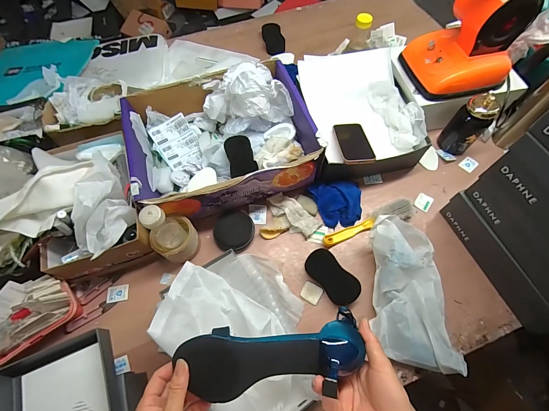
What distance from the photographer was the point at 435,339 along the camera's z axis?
1.662 ft

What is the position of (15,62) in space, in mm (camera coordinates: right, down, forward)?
(-828, -459, 907)

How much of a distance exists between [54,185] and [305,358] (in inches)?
21.51

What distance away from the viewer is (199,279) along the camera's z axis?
0.517m

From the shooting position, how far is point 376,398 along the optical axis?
318 mm

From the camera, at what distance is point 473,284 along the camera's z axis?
1.999 feet

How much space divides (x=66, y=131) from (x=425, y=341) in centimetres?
89.6

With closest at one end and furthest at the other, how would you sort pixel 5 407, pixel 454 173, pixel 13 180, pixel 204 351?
pixel 204 351 → pixel 5 407 → pixel 13 180 → pixel 454 173

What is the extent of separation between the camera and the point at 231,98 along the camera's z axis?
0.672 m

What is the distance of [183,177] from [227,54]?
522 millimetres

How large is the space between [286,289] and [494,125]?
27.17 inches

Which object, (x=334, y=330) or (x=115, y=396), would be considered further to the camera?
(x=115, y=396)

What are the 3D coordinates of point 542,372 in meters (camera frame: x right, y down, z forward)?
(0.929, 0.582, 0.984)

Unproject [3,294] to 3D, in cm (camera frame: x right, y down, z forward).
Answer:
(-49.3, 16.2, 51.6)

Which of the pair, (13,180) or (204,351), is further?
(13,180)

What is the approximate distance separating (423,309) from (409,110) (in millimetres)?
462

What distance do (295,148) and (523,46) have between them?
618 millimetres

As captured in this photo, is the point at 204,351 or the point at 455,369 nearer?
the point at 204,351

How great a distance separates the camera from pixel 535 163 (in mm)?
433

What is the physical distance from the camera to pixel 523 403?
754 mm

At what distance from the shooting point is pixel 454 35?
0.667 meters

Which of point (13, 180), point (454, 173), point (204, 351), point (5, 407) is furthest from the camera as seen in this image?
point (454, 173)

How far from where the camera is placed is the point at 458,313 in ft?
1.918
